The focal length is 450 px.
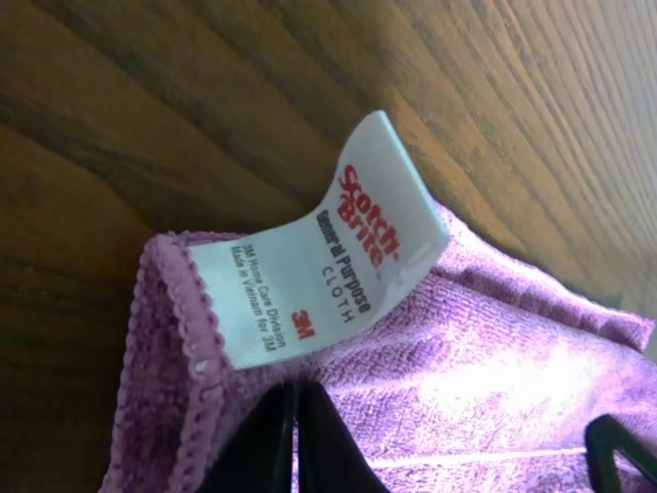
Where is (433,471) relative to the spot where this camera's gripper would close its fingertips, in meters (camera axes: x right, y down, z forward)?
(0.044, 0.041, 0.056)

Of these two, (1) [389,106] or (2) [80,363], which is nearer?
(2) [80,363]

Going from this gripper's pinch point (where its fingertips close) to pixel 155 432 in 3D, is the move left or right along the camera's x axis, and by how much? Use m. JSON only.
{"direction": "left", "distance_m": 0.021}

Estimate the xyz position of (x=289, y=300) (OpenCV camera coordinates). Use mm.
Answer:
(-7, 10, 79)

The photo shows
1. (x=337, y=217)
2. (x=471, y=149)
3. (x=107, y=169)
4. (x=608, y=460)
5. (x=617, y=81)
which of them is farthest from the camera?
(x=608, y=460)

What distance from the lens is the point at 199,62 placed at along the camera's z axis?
0.228 ft

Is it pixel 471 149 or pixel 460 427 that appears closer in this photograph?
pixel 471 149

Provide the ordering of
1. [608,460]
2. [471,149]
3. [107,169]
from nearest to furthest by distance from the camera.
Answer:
[107,169]
[471,149]
[608,460]

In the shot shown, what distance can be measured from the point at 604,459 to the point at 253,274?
0.246 meters

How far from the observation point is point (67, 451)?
69 millimetres

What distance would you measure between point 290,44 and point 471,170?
0.072 metres

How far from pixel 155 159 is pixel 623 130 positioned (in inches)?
8.56

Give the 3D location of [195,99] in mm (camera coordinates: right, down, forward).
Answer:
(-22, -24, 70)

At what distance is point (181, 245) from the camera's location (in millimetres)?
72

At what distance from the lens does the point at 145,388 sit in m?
0.073

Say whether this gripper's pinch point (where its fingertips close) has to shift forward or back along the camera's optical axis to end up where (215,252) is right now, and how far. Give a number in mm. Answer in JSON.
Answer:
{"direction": "back", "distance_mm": 19}

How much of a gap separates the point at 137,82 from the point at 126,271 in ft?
0.096

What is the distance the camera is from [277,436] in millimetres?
69

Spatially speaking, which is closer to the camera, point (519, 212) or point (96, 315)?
point (96, 315)

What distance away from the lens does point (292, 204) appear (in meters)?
0.090

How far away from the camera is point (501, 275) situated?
0.509 feet

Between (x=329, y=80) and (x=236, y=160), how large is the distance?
0.026 metres

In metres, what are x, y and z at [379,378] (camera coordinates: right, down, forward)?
(0.013, 0.034, 0.116)

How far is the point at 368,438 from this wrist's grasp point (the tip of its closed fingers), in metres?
0.038

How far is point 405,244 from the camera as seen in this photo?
0.247ft

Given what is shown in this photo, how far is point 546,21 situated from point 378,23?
0.076 metres

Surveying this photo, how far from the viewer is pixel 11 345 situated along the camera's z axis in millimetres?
60
